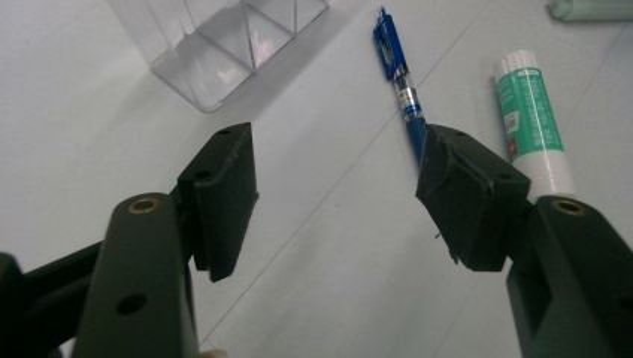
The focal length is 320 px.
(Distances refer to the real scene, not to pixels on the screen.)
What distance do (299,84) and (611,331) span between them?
19.3 centimetres

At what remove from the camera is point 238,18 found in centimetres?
22.7

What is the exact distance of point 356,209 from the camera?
182 mm

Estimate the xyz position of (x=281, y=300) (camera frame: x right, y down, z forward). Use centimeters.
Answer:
(-1.7, 6.2, 16.3)

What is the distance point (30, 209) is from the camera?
0.17 meters

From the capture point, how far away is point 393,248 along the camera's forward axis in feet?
0.57

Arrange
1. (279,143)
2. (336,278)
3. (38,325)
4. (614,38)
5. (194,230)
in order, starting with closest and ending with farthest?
(38,325) → (194,230) → (336,278) → (279,143) → (614,38)

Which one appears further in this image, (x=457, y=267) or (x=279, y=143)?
(x=279, y=143)

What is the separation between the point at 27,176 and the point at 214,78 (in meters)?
0.12

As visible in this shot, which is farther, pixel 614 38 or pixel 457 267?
pixel 614 38

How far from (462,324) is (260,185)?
12.9 centimetres

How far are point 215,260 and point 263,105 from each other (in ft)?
0.45

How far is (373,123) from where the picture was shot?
204mm

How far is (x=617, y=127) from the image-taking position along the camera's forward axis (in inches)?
8.29

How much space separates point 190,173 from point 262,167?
0.11 meters

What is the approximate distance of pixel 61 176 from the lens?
18.2 centimetres

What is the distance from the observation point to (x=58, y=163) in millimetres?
185

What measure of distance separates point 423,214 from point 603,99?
0.522ft

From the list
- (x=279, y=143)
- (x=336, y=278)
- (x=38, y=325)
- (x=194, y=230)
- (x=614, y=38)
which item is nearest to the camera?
(x=38, y=325)

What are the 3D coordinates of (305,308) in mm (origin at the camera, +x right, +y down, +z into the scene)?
(-5, 65, 162)

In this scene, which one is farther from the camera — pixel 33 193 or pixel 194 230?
pixel 33 193

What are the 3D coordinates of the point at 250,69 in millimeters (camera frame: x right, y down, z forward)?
(-43, -72, 212)

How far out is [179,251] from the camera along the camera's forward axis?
63 mm
